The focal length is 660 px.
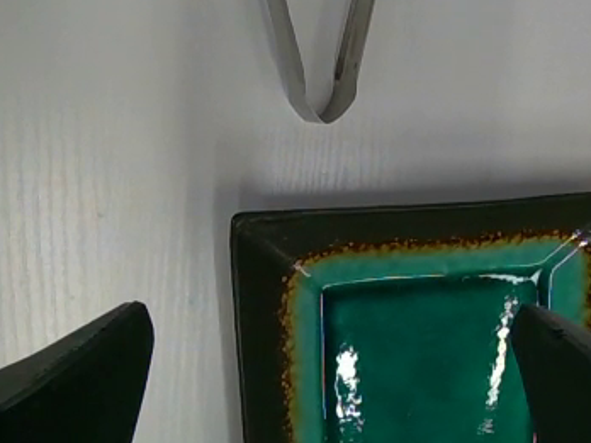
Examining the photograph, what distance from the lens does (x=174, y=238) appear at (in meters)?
0.308

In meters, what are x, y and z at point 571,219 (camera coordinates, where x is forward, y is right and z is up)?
(0.319, 0.137, 0.001)

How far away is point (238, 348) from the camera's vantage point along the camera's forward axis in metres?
0.297

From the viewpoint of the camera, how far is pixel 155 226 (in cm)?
30.6

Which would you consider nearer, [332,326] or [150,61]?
[150,61]

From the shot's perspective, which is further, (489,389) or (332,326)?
(489,389)

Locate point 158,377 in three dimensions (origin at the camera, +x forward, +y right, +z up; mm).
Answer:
(318, -64, -74)

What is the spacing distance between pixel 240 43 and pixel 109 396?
209 millimetres

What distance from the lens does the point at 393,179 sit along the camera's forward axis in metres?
0.322

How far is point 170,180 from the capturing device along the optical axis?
304 millimetres

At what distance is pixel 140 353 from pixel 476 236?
0.688ft

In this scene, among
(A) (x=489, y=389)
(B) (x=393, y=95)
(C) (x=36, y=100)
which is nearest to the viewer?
(C) (x=36, y=100)

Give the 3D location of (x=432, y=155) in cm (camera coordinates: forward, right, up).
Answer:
(32.3, 6.7, 3.3)

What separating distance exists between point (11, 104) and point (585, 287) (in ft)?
0.936

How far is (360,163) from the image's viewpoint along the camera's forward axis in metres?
0.317

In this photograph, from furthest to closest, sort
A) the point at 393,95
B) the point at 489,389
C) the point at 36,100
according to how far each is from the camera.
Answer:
the point at 489,389 > the point at 393,95 > the point at 36,100

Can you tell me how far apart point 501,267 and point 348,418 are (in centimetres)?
10.7

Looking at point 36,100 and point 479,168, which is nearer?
point 36,100

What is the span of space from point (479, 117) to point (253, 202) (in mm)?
119

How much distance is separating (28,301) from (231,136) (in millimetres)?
116

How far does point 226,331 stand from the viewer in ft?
1.048

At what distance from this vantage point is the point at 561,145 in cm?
33.4

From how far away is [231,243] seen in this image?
11.30 inches
